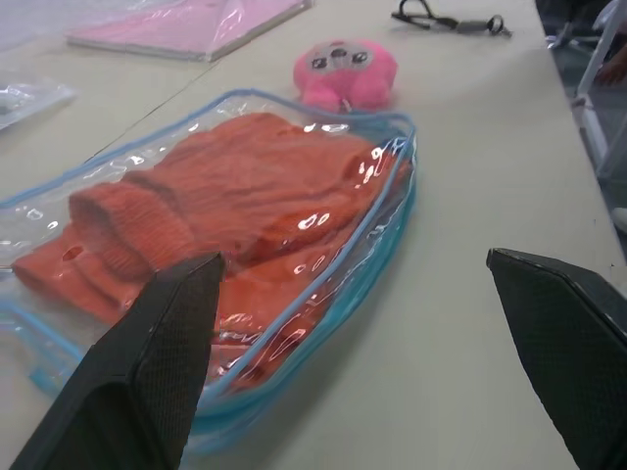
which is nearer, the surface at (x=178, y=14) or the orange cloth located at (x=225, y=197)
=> The orange cloth located at (x=225, y=197) is in front.
